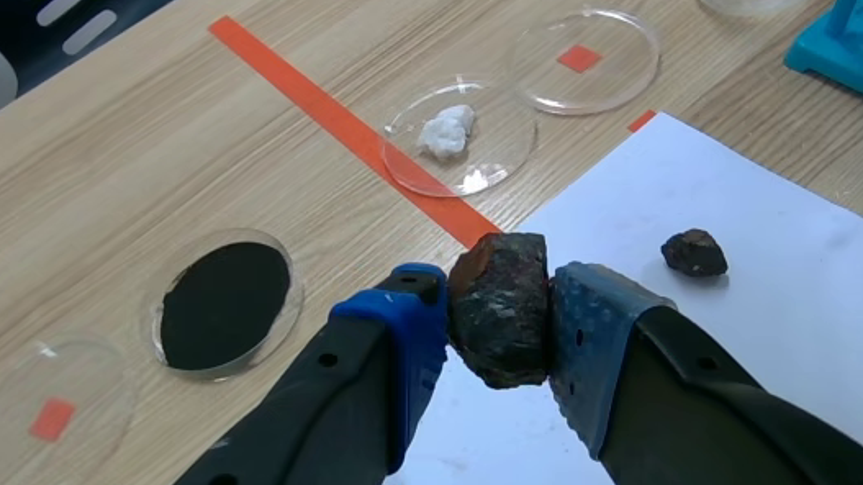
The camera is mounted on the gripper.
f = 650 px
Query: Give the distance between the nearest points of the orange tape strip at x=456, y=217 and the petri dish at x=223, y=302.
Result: 6.7 centimetres
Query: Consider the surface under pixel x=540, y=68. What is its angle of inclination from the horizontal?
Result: 0°
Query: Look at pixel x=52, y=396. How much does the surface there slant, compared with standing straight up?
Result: 89°
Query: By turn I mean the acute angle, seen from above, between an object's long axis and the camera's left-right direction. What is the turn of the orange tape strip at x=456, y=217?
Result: 52°
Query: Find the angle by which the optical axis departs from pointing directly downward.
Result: 39°
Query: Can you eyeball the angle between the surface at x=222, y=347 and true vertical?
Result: 88°
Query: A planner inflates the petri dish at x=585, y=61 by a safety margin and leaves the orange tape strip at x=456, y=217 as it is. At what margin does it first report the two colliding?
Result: 7.5 centimetres
